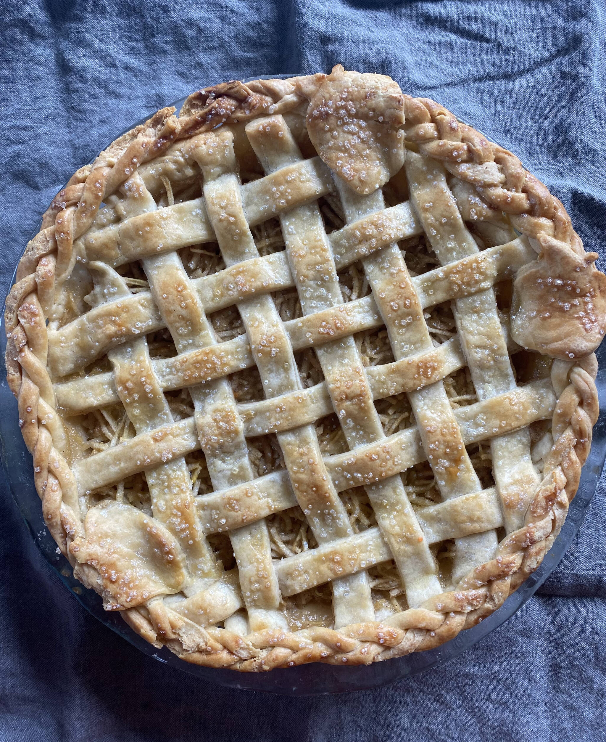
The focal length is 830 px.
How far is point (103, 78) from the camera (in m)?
0.414
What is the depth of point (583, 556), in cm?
39.8
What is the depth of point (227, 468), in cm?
34.1
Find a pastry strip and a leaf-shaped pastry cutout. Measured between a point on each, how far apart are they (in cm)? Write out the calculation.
Pastry strip: pixel (280, 371), depth ≈ 33.7 cm
Leaf-shaped pastry cutout: pixel (357, 125), depth ≈ 33.4 cm
Offset in the image plane ≈ 10.3 cm
Depth offset = 33.7 - 33.4 = 0.3 cm
Total distance = √(offset in the image plane² + depth offset²) = √(10.3² + 0.3²) = 10.3 cm
